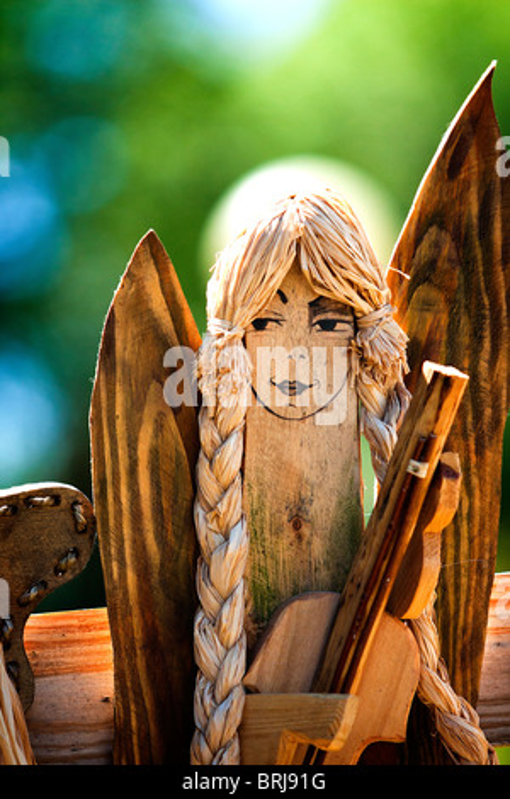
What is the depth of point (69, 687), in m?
2.50
